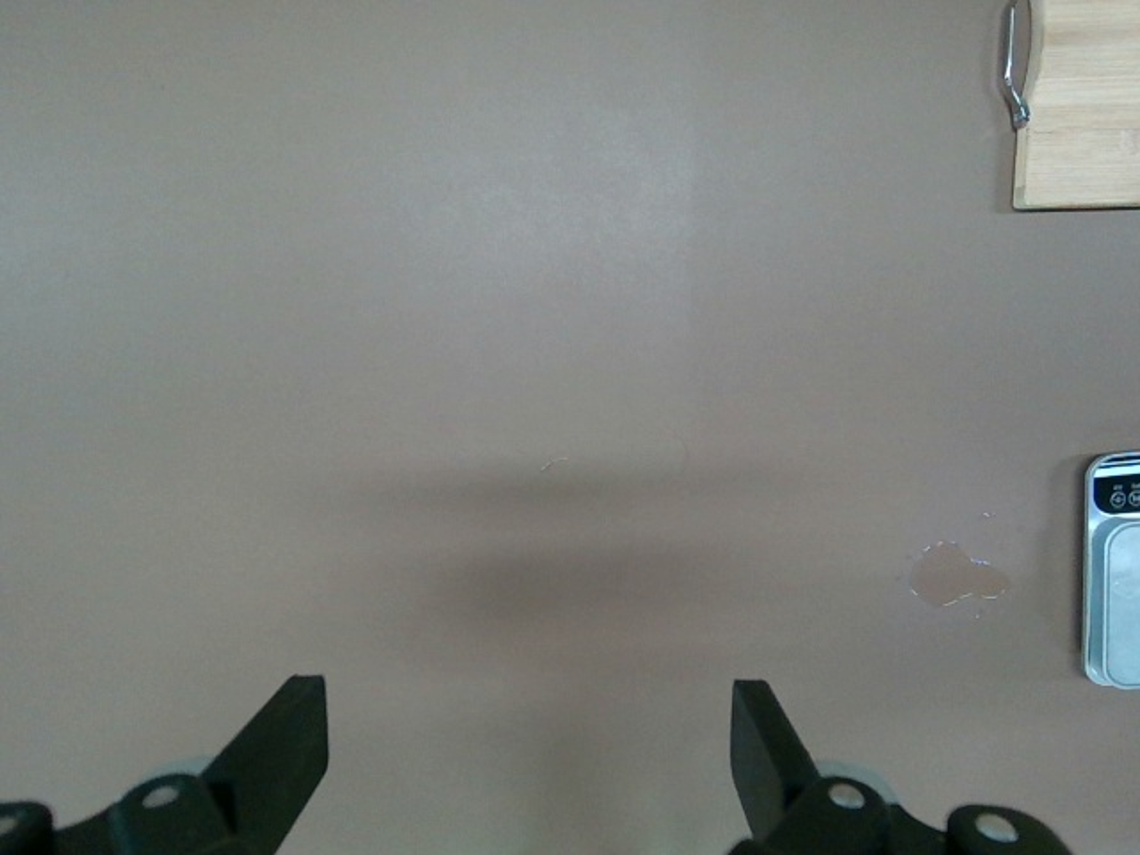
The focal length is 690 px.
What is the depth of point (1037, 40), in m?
0.52
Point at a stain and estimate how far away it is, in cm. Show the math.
Position in the image: (948, 578)
Opposite edges: (944, 604), (972, 559)
Apparent span = √((972 − 944)² + (604 − 559)²) = 53 px
Real span ≈ 4.6 cm
Depth = focal length × real span / apparent span = 690 × 4.6 / 53 = 59.9 cm
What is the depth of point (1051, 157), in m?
0.53
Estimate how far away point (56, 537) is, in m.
0.60
